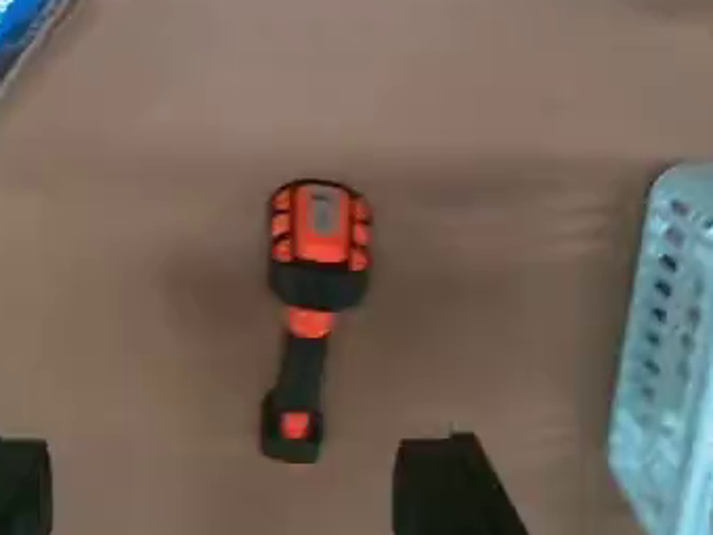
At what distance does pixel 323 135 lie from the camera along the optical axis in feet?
1.933

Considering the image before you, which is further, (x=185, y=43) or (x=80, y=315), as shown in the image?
(x=80, y=315)

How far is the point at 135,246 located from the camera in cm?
60.3

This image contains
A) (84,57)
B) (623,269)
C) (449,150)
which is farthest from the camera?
(623,269)

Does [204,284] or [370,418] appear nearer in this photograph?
[204,284]

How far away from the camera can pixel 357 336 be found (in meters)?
0.641

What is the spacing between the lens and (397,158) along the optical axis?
1.966 ft

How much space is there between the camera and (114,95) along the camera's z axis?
1.858ft

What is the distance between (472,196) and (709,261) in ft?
0.571

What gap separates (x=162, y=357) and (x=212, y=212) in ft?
0.408

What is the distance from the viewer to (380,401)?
66.0 cm

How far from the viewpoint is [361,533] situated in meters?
0.698

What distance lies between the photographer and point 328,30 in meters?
0.566

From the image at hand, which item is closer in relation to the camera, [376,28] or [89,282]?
[376,28]

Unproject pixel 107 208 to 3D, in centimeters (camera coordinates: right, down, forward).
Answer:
(-18.6, -4.4, 59.2)

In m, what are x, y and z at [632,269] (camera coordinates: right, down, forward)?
(0.209, 0.000, 0.643)

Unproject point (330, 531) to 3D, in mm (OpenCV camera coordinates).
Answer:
(-23, 218, 695)

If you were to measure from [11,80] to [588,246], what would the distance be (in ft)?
1.462

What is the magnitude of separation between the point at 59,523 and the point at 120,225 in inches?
10.40

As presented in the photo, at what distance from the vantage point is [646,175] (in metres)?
0.620

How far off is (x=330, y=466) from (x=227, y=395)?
10.4cm

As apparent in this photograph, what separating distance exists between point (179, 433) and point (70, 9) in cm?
33.9

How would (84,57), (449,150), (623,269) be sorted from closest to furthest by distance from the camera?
(84,57)
(449,150)
(623,269)
